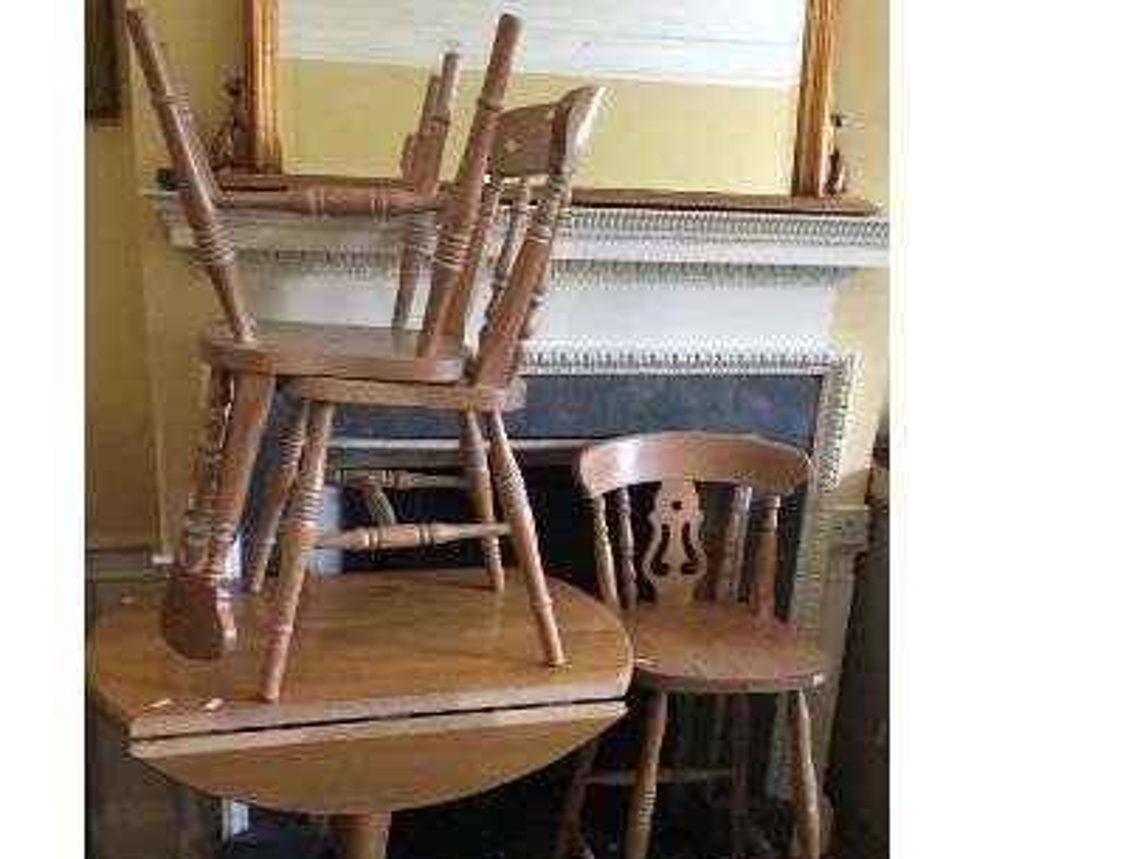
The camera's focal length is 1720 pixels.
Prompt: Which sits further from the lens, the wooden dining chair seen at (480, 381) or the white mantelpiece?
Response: The white mantelpiece is deeper.

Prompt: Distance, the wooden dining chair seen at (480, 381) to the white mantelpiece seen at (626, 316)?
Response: Looks like 2.1 feet.

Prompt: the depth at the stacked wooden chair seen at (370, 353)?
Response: Its depth is about 8.1 feet.

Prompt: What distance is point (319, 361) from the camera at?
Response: 8.0 feet, roughly.

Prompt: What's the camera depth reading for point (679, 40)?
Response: About 9.9 feet.

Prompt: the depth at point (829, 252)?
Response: I'd say 10.0 feet.

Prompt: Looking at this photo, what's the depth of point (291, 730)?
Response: Maybe 8.3 feet.

